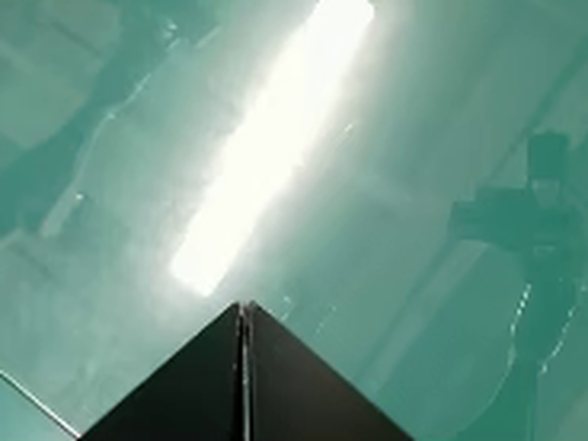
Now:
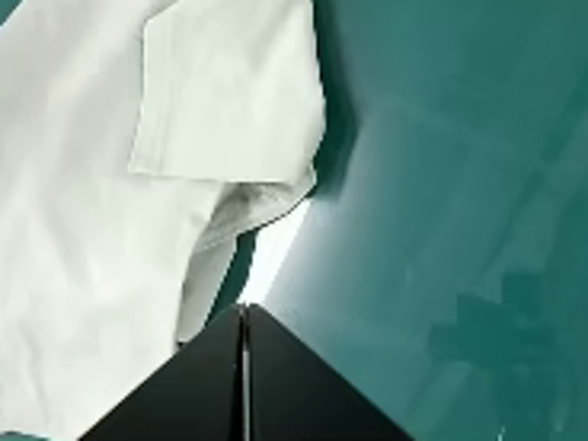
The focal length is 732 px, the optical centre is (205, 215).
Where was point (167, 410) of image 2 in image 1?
on the gripper
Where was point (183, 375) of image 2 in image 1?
on the gripper
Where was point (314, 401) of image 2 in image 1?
on the gripper
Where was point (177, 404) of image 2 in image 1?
on the gripper
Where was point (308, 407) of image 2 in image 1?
on the gripper
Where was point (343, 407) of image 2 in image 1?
on the gripper
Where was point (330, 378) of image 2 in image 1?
on the gripper
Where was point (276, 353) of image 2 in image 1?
on the gripper
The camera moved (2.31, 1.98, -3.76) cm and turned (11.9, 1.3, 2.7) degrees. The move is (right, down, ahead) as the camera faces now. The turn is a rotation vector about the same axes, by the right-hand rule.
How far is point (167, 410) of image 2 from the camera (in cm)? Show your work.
In image 1: it moves with the camera, so can't triangulate
Depth ≈ 11.3 cm
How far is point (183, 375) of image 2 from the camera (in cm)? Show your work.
In image 1: it moves with the camera, so can't triangulate
Depth ≈ 12.7 cm
